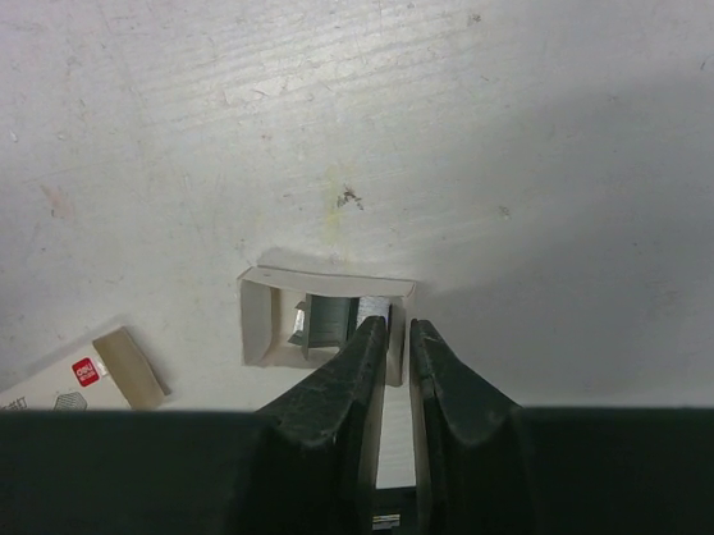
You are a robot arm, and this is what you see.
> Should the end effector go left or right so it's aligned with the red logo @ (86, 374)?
The red logo @ (86, 374) is positioned to the gripper's left.
